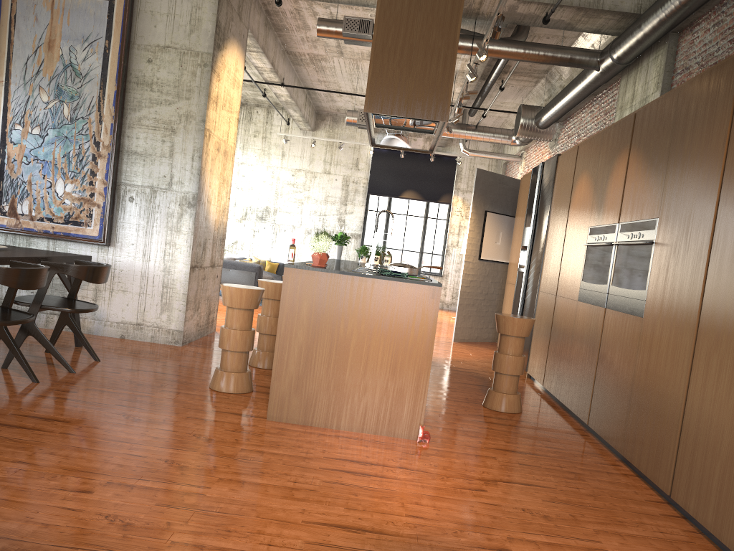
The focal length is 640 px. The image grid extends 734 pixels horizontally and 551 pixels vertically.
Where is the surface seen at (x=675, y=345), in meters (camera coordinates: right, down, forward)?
(2.15, 0.34, 4.43)

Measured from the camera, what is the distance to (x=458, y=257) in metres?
18.6

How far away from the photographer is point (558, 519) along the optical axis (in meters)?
3.79

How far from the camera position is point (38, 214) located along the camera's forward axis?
301 inches

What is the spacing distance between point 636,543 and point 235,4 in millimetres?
7582

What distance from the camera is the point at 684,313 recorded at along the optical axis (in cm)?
436

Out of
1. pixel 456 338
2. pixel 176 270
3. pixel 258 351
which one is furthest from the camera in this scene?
pixel 456 338

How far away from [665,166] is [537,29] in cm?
609

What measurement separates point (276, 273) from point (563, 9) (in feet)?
33.4

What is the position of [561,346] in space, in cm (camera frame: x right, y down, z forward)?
(220, 57, 718)

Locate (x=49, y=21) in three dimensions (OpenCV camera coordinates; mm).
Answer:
(-3731, -3222, 7474)

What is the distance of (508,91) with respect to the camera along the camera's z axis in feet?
45.6

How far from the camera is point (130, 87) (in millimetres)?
7554

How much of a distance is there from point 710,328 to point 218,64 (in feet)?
20.5

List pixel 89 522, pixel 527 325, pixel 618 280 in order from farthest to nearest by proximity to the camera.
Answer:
pixel 527 325
pixel 618 280
pixel 89 522

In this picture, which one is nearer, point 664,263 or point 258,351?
point 664,263

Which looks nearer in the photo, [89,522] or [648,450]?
[89,522]

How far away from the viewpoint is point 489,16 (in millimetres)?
8282

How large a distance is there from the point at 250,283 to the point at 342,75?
5128mm

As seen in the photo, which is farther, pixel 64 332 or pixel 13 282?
pixel 64 332

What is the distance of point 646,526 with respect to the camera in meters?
3.86

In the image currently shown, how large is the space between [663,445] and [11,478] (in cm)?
409

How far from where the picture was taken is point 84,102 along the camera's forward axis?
753cm
